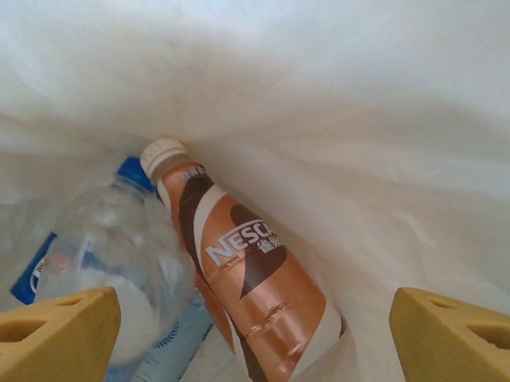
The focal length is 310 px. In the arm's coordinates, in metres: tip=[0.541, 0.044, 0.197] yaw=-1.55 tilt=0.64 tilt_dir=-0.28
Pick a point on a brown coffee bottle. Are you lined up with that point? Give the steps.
Brown coffee bottle: pixel (255, 278)
Spot straight below the gripper: (231, 278)
Offset right in the image ≈ 0.011 m
Offset up in the image ≈ 0.000 m
Image right, in the arm's axes = (cos(yaw), sin(yaw)) = (cos(-1.55), sin(-1.55)) = (0.021, -1.000)
Image up, in the arm's axes = (-sin(yaw), cos(yaw)) = (1.000, 0.021)
Move = offset right × image right + offset up × image up = 0.011 × (0.021, -1.000) + 0.000 × (1.000, 0.021) = (0.000, -0.011) m
New position = tip + move = (0.541, 0.044) + (0.000, -0.011) = (0.541, 0.033) m
Length of the move = √(0.000² + (-0.011)²) = 0.011 m
Lined up (within 0.02 m)? 0.011 < 0.02, so yes
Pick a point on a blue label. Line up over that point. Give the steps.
Blue label: pixel (29, 277)
Spot straight below the gripper: (231, 278)
Offset right in the image ≈ -0.112 m
Offset up in the image ≈ -0.007 m
Image right, in the arm's axes = (cos(yaw), sin(yaw)) = (cos(-1.55), sin(-1.55)) = (0.021, -1.000)
Image up, in the arm's axes = (-sin(yaw), cos(yaw)) = (1.000, 0.021)
Move = offset right × image right + offset up × image up = -0.112 × (0.021, -1.000) + (-0.007) × (1.000, 0.021) = (-0.009, 0.112) m
New position = tip + move = (0.541, 0.044) + (-0.009, 0.112) = (0.532, 0.156) m
Length of the move = √((-0.009)² + 0.112²) = 0.112 m
Lined up to begin with (within 0.02 m)? 0.112 ≥ 0.02, so no
